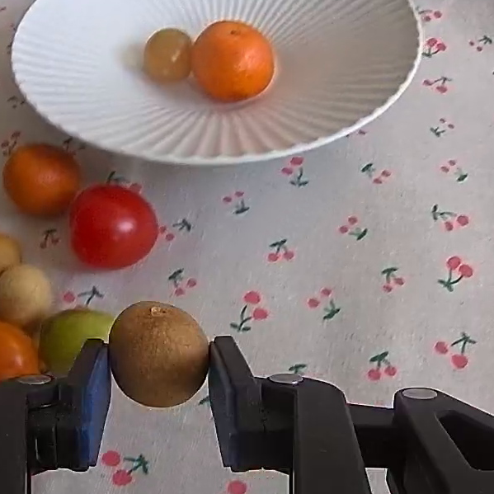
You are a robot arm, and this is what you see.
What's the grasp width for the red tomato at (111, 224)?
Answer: It's about 38 mm across.
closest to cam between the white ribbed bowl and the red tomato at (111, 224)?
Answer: The red tomato.
